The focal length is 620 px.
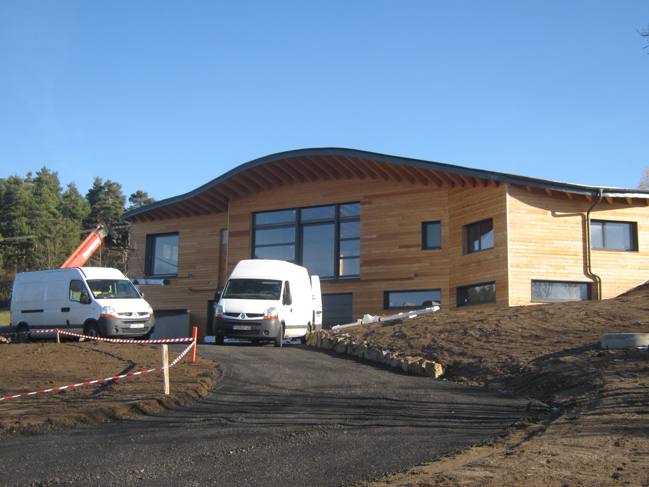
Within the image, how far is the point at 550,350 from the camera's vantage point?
1128 cm

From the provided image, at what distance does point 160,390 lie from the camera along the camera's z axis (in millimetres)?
10222

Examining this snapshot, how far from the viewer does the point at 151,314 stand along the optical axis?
61.9 feet

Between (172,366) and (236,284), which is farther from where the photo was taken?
(236,284)

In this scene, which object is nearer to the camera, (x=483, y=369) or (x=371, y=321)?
(x=483, y=369)

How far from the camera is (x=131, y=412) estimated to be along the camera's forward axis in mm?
9036

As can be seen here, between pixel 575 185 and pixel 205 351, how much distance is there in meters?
12.3

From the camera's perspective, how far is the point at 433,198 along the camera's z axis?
22.0 m

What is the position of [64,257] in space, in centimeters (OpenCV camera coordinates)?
(-1910, 104, 4554)

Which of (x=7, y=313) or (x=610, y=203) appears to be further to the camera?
(x=7, y=313)

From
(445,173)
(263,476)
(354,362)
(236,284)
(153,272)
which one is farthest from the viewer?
(153,272)

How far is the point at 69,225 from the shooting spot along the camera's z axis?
1855 inches

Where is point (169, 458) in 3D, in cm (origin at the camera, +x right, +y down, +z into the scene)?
(-164, 228, 659)

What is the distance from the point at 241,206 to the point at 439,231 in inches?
348

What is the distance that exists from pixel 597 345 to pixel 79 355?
10928mm

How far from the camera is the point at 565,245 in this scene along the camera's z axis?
64.0 ft

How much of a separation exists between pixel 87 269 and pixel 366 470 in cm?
1520

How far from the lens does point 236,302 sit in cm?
1705

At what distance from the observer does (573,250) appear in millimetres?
19514

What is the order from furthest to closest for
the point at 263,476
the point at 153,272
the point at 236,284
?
the point at 153,272 → the point at 236,284 → the point at 263,476

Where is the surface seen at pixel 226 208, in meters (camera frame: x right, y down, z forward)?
(-4.27, -1.54, 26.87)

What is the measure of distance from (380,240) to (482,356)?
11137 mm

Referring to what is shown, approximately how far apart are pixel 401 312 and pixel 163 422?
14.3 m
